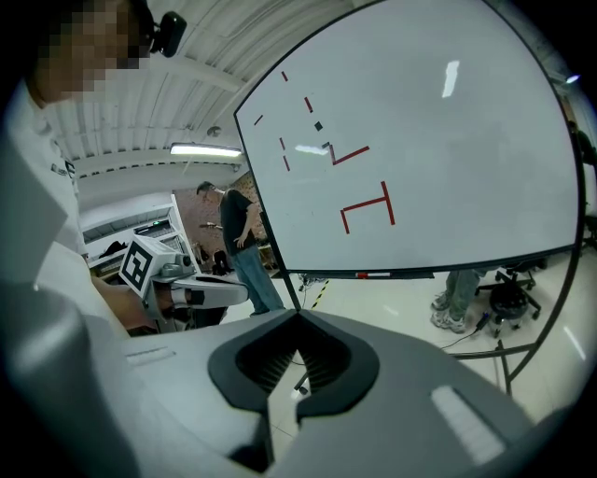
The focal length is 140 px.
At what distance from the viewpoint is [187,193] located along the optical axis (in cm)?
434.8

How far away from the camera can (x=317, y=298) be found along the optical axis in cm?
200.0

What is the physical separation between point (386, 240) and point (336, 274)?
22.3 cm

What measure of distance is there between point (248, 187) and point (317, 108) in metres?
3.69

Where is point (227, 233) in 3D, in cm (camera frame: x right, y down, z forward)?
(-75.7, -5.3, 138.0)

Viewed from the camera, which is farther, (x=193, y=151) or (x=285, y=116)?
(x=193, y=151)

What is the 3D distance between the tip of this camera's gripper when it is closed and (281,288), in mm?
2727

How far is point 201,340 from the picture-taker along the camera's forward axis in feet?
0.16

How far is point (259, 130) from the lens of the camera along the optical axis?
1.698ft

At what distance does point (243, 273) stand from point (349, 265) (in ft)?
4.28

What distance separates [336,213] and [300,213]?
147 mm

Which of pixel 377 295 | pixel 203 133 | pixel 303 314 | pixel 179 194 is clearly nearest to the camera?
pixel 303 314

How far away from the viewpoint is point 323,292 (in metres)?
2.09

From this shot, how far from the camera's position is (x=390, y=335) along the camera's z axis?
0.05m

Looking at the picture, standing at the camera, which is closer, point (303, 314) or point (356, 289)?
point (303, 314)

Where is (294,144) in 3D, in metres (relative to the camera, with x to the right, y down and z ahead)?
(-0.018, -0.342, 0.452)

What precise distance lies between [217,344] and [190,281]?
0.17 m

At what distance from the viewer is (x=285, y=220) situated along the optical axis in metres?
0.60

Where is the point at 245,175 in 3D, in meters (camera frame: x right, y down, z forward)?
(-1.481, -1.745, 3.570)

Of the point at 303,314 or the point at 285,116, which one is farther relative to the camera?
the point at 285,116

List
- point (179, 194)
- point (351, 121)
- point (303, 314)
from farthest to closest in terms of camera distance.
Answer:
point (179, 194) → point (351, 121) → point (303, 314)

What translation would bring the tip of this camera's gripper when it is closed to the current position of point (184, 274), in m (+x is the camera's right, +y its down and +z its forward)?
(-0.174, 0.004, 0.075)

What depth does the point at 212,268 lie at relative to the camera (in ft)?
16.30

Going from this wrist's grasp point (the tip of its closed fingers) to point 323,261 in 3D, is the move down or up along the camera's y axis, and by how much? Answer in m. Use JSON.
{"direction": "down", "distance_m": 0.039}

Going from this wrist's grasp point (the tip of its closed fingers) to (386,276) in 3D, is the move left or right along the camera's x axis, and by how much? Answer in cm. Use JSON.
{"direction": "right", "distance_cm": 27.5}

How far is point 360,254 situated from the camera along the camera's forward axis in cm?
44.5

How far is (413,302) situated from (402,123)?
63.25 inches
